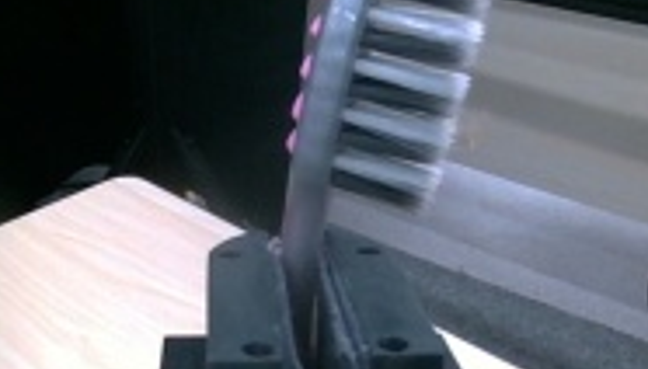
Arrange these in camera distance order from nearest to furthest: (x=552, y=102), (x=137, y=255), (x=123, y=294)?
1. (x=123, y=294)
2. (x=137, y=255)
3. (x=552, y=102)

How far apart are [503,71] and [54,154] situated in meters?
0.887

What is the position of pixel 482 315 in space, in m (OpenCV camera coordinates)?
(0.350, 0.296, 1.740)

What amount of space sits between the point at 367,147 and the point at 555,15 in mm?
1473

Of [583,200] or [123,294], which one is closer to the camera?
[123,294]

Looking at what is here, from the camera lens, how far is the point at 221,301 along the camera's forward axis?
87 millimetres

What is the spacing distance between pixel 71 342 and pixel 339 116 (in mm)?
461

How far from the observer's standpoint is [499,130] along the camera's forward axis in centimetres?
163.7

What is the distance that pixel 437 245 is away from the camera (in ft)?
6.461

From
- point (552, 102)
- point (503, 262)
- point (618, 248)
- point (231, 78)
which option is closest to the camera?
point (231, 78)

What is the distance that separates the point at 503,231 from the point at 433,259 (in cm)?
18.9

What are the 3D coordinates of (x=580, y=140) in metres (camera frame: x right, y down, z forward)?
(0.485, -0.080, 1.542)

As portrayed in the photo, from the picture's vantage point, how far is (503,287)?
72.10 inches

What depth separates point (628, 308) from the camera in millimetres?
1693

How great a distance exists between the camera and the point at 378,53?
0.303 ft

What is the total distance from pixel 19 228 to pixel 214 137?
0.850 meters

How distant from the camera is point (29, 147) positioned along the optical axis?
1246mm

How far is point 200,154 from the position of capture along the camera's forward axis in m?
1.456

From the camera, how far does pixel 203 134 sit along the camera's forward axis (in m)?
1.450

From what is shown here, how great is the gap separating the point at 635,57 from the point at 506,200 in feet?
1.730

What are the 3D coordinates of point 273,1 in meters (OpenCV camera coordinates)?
(-0.098, -0.337, 1.435)

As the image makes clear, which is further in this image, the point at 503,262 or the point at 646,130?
the point at 503,262

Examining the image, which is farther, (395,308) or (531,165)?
(531,165)
